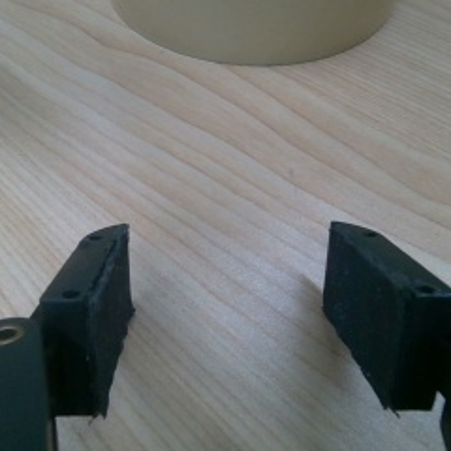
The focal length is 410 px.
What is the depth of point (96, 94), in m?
0.15
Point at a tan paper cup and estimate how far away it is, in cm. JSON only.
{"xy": [237, 32], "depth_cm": 14.6}
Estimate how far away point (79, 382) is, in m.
0.07
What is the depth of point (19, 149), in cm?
13.6
